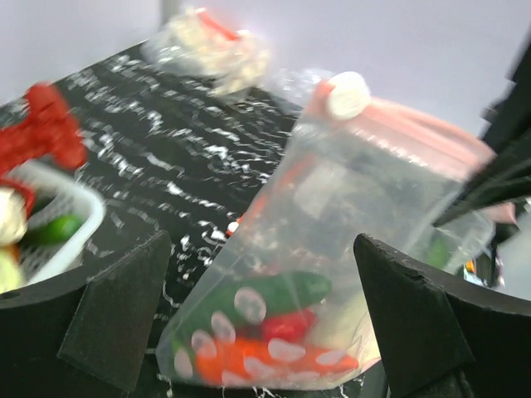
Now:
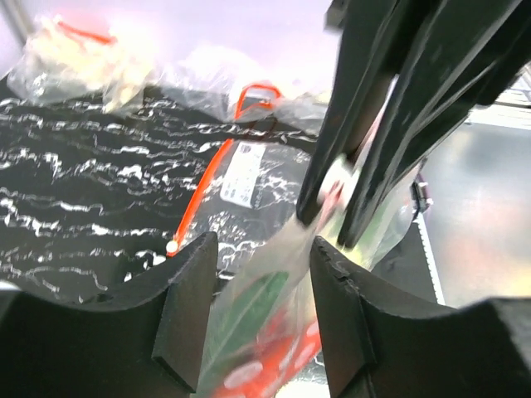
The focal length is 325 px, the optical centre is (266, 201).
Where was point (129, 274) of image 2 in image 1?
[187, 236]
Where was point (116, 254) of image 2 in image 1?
[181, 215]
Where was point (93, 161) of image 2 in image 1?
[187, 131]
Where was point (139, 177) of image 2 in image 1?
[222, 157]
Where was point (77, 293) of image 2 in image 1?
[136, 234]
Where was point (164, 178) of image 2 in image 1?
[244, 166]
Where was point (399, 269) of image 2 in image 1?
hidden
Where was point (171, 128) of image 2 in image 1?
[263, 127]
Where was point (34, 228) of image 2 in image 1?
[119, 168]
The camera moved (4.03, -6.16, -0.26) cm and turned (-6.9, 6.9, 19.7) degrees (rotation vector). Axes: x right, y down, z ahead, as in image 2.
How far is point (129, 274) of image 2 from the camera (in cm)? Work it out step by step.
In image 1: (187, 236)
Lens distortion: small
Corrected for the turn = (187, 236) rotated by (6.9, -6.9, -19.7) degrees = (156, 230)
Disparity in y = 230 - 274 = -44 px
Pixels from centre = 230 - 201 = 29 px
Depth = (focal length · move down - pixels from centre · move ahead) / disparity = (325 · (-6.16) - 29 · (-0.26)) / (-44) = (-2002 - (-7.54)) / (-44) = -1994.46 / (-44) = 45.3 cm
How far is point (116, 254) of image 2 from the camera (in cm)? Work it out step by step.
In image 1: (181, 215)
Lens distortion: small
Corrected for the turn = (181, 215) rotated by (6.9, -6.9, -19.7) degrees = (142, 212)
Disparity in y = 212 - 254 = -42 px
Pixels from centre = 212 - 201 = 11 px
Depth = (focal length · move down - pixels from centre · move ahead) / disparity = (325 · (-6.16) - 11 · (-0.26)) / (-42) = (-2002 - (-2.86)) / (-42) = -1999.14 / (-42) = 47.6 cm
